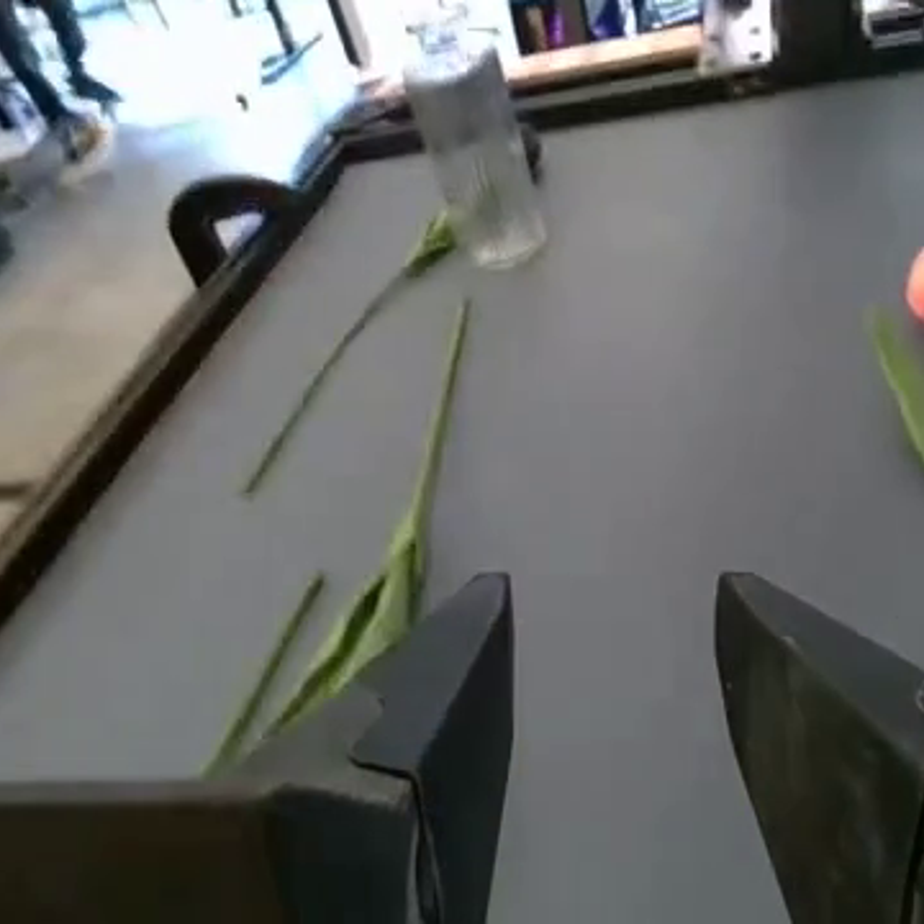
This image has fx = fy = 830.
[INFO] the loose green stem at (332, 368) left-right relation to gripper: left
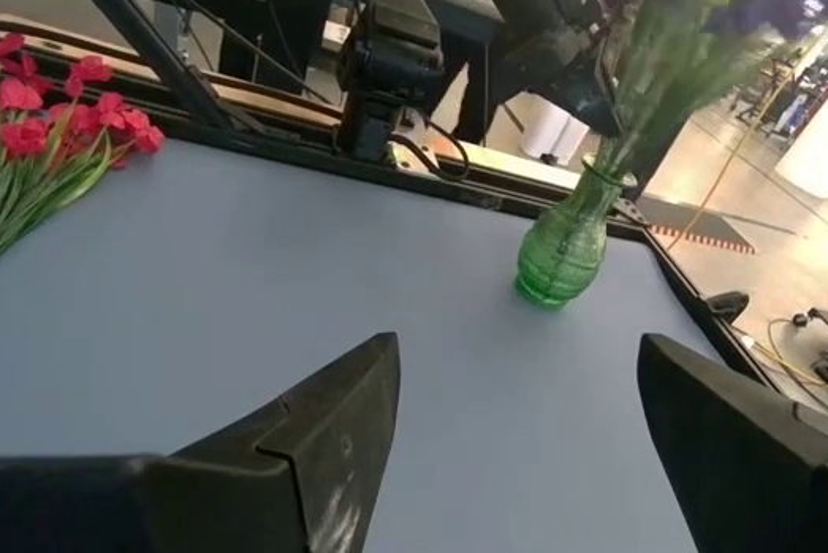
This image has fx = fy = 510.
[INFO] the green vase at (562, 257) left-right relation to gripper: right
